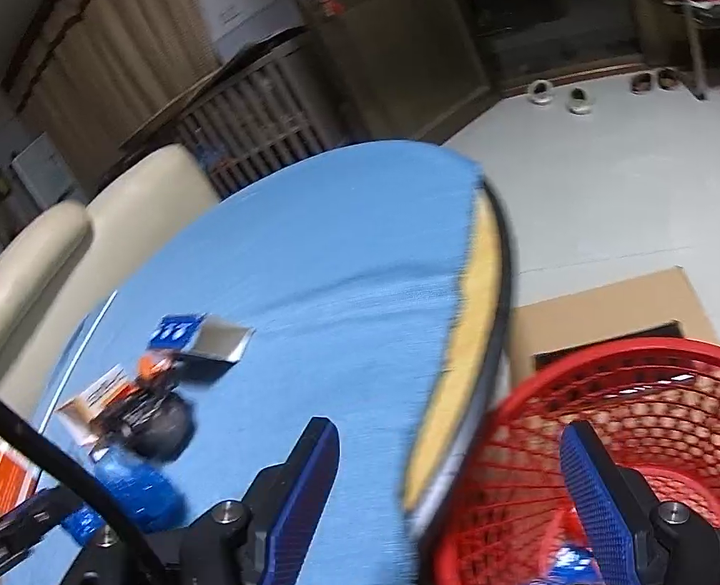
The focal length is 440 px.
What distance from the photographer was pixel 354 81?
1784 millimetres

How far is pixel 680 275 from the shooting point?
0.397 metres

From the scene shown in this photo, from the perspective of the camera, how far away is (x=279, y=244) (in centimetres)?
53.4

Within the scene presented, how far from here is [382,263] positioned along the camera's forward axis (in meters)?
0.383

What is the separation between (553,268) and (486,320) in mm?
1001

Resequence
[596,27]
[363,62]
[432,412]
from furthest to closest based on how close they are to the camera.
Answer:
[596,27] → [363,62] → [432,412]

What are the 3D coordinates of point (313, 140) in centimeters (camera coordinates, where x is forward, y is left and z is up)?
(216.9, 25.9, 77.4)

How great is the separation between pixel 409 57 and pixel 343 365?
1.993 metres

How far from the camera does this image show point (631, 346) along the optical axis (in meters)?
0.247

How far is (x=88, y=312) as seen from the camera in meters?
0.830

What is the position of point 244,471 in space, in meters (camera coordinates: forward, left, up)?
(0.282, 0.085, -0.122)

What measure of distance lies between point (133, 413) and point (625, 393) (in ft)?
1.265

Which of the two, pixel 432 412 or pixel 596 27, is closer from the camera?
pixel 432 412

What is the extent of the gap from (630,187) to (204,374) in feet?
4.572

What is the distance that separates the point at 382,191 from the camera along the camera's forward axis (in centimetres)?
50.1

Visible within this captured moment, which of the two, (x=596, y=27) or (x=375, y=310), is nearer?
(x=375, y=310)

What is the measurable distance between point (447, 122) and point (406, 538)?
221.0 centimetres

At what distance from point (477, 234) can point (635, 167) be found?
133.2cm

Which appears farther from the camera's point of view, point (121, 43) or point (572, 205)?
point (121, 43)

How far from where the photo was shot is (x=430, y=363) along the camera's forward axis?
0.268m

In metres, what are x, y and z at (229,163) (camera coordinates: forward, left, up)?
(2.417, 0.777, 0.741)

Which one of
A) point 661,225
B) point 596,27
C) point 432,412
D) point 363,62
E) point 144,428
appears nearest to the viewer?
point 432,412

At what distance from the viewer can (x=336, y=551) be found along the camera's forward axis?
0.670 ft
